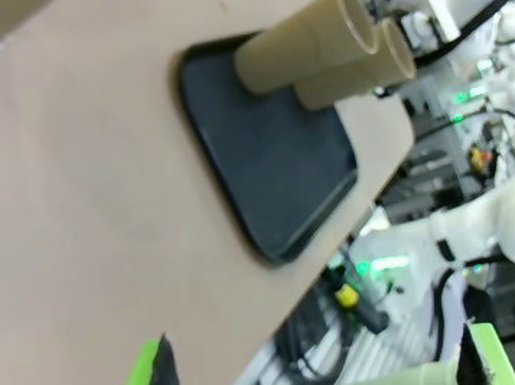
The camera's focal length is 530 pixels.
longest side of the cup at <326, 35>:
17 centimeters.
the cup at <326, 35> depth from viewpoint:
55 centimeters.
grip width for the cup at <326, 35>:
7 centimeters.
